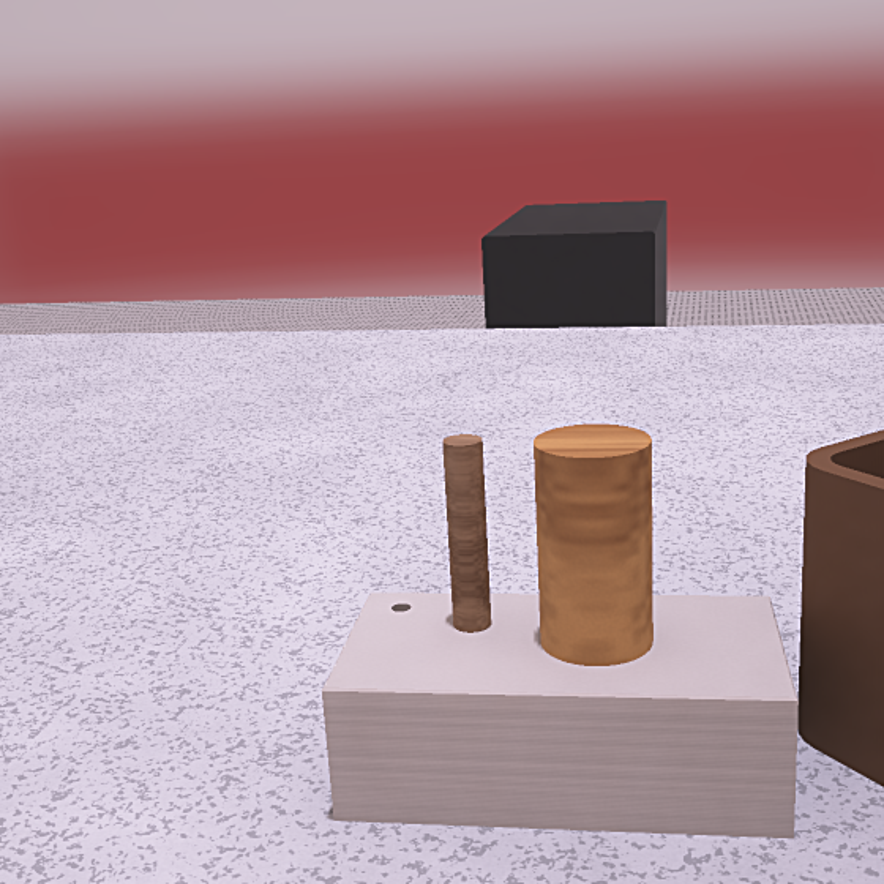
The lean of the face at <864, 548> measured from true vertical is 0°.
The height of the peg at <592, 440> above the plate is 1.7 inches.
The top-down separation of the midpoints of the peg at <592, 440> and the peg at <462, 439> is 1.1 inches.
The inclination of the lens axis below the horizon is 17°.
